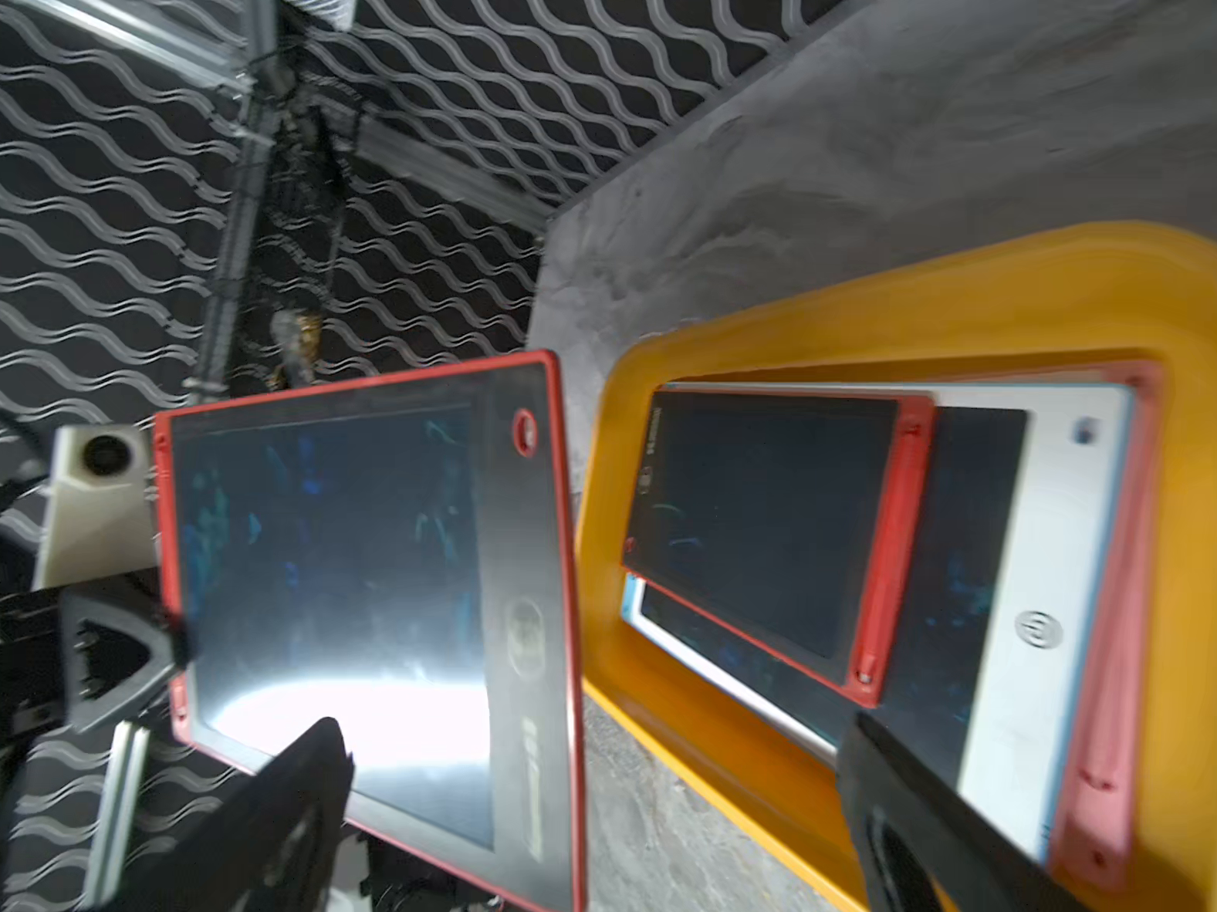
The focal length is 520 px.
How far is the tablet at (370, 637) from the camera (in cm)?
17.3
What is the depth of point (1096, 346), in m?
0.200
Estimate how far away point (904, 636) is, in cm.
24.7
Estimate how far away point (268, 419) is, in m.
0.208
